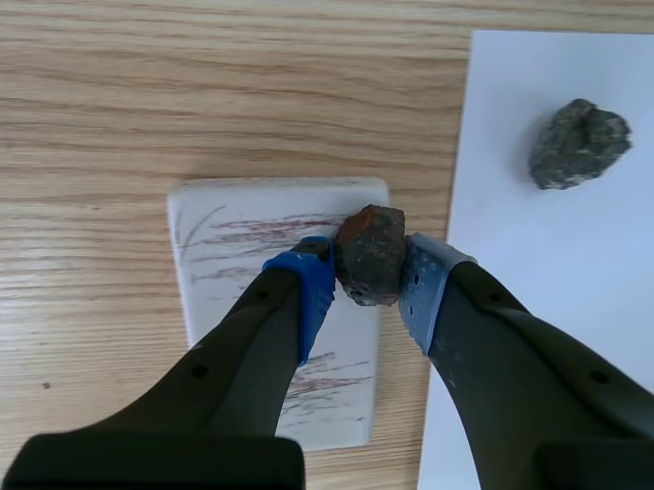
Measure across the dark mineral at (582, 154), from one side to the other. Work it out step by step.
True size ≈ 2.0 cm
Edges: (550, 121), (601, 174)
Size in pixels = sqrt((601 - 550)^2 + (174 - 121)^2) = 74 px
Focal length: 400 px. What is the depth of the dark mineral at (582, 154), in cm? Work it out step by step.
Depth = focal length * true size / size in pixels = 400 * 2.0 / 74 = 10.8 cm
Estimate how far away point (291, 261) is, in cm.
11.6
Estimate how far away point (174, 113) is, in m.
0.110
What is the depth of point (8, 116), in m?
0.106
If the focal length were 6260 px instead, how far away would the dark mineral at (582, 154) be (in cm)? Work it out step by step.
Depth = focal length * true size / size in pixels = 6260 * 2.0 / 74 = 169.2 cm
